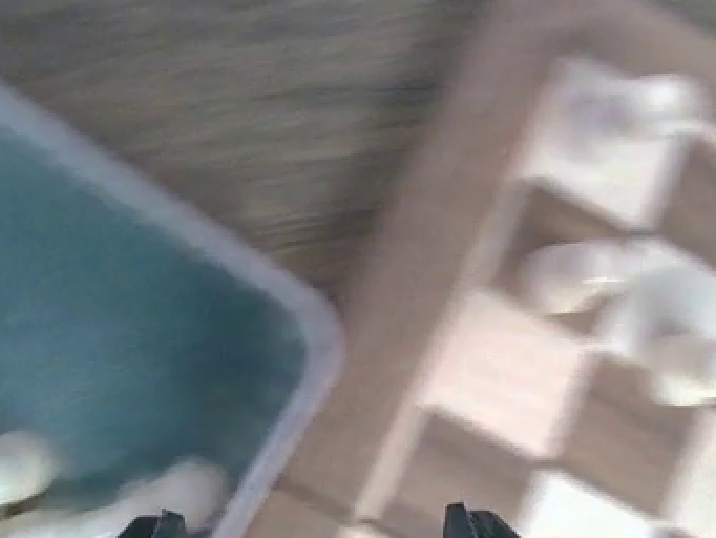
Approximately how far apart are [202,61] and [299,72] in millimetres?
25

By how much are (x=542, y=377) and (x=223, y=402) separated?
0.247 feet

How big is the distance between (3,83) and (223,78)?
56 mm

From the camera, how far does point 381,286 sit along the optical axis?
0.187m

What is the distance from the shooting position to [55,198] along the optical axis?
7.80 inches

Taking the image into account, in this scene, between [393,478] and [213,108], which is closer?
[393,478]

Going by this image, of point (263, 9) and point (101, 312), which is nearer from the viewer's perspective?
point (101, 312)

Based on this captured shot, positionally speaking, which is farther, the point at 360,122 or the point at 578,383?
the point at 360,122

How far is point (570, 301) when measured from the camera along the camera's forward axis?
0.186 m

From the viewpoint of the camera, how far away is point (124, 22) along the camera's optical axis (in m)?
0.211

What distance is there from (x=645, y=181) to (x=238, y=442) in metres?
0.116

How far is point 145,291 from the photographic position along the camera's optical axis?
0.199 metres

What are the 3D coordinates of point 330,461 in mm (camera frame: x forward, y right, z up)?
(180, -6, -42)

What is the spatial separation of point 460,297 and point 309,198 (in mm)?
49

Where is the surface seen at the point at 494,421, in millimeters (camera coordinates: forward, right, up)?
(187, 30, -34)

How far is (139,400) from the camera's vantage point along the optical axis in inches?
7.70

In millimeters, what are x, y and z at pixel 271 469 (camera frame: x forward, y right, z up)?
(161, -17, -39)

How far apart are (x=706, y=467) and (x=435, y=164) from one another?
0.094 meters

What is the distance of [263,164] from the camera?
0.696 ft

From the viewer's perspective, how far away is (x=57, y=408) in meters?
0.192

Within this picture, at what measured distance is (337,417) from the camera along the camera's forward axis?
181 millimetres
